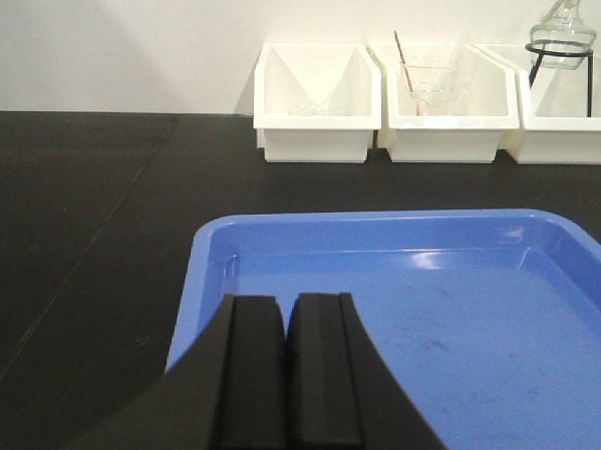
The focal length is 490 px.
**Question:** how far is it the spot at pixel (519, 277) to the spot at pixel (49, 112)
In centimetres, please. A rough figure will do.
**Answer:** Just about 73 centimetres.

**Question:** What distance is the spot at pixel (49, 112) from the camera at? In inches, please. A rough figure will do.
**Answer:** Approximately 31 inches.

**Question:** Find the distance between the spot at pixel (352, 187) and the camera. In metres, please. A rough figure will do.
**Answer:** Roughly 0.57 metres from the viewpoint.

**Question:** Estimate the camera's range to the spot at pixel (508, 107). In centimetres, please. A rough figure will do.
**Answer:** 60 centimetres, roughly.

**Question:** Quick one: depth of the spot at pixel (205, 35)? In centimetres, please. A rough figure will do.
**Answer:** Roughly 74 centimetres.

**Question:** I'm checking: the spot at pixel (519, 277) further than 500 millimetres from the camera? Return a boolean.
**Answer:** false

